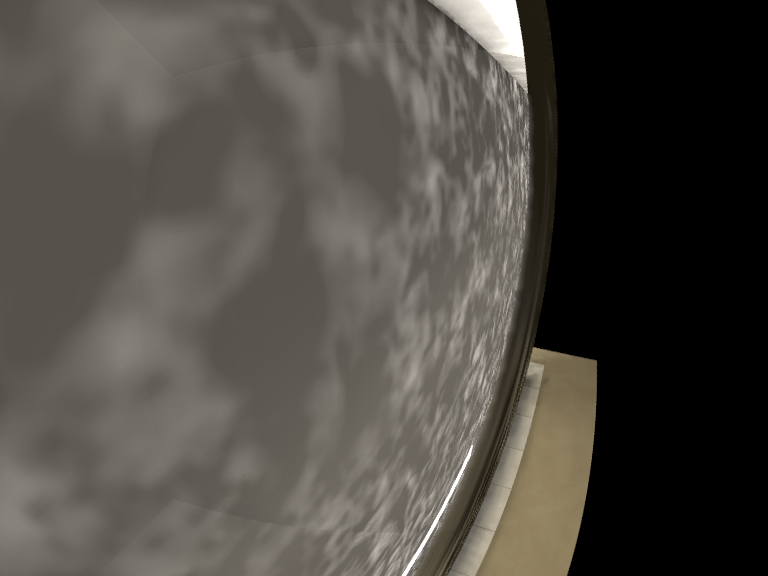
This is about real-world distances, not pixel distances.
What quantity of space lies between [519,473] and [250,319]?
2.782 m

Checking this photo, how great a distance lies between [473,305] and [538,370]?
3237mm

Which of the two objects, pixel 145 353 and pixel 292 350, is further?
pixel 292 350

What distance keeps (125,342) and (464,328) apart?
0.409 m

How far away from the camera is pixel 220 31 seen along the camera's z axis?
74 mm

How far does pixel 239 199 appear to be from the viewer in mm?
104

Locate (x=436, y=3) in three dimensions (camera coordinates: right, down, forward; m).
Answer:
(0.047, -0.256, 0.195)

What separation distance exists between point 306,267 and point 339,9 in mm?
140

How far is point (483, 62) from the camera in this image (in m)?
0.345

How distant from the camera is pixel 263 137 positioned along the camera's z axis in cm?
10.6

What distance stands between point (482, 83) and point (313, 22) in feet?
1.088

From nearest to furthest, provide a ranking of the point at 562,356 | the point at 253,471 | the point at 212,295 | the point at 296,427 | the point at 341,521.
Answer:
1. the point at 212,295
2. the point at 253,471
3. the point at 296,427
4. the point at 341,521
5. the point at 562,356

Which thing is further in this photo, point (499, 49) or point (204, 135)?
point (499, 49)

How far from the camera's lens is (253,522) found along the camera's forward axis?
0.418 ft

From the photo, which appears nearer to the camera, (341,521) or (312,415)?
(312,415)

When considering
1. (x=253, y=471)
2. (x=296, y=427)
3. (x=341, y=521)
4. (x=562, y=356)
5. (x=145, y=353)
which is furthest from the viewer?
(x=562, y=356)

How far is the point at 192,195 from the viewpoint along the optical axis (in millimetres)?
87

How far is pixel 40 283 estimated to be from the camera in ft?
0.153

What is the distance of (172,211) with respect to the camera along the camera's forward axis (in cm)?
8.2

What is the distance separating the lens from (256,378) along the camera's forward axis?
12.5cm

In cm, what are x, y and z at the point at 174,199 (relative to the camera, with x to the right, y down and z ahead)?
(-6.7, -2.8, 8.1)

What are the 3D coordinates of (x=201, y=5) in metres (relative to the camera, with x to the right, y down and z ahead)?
(-0.064, -0.098, 0.063)

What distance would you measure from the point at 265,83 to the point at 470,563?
2550mm
